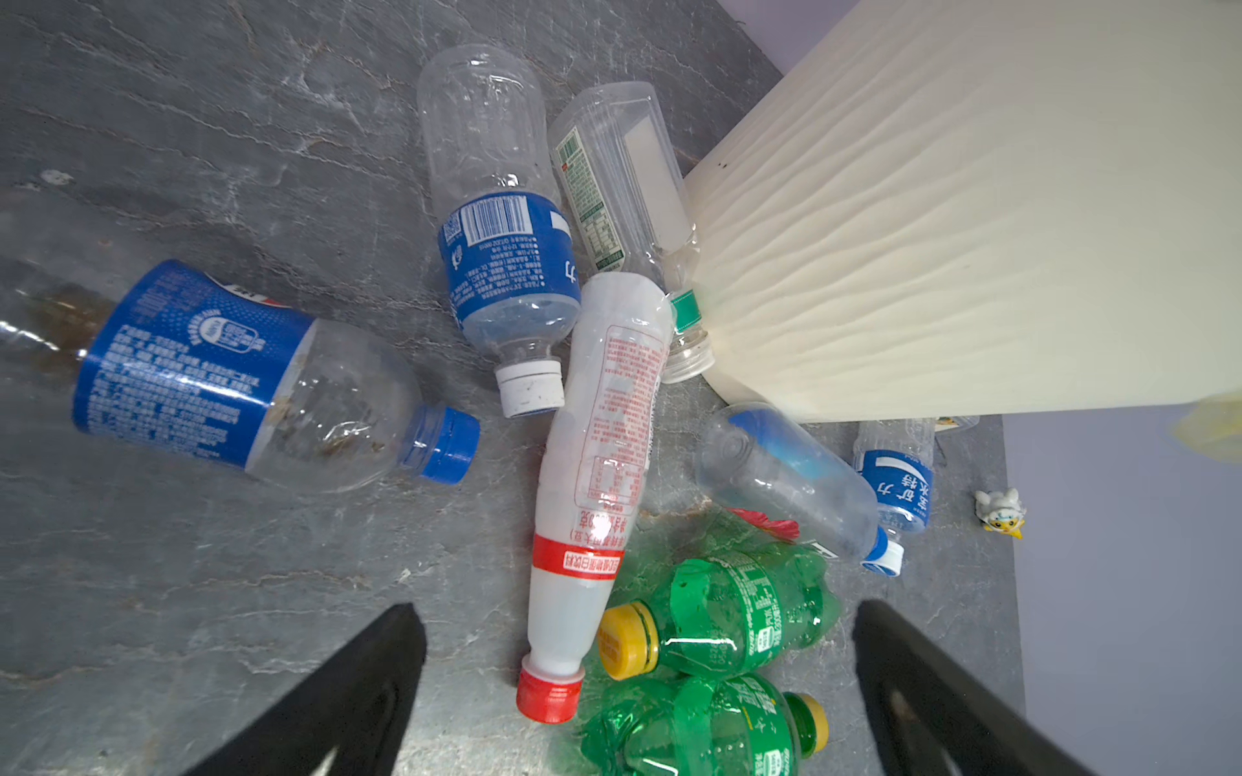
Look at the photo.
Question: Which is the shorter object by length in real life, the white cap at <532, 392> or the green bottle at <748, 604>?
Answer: The white cap.

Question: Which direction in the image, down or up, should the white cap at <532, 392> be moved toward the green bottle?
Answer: Down.

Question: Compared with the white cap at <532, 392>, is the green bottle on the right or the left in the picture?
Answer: Right.

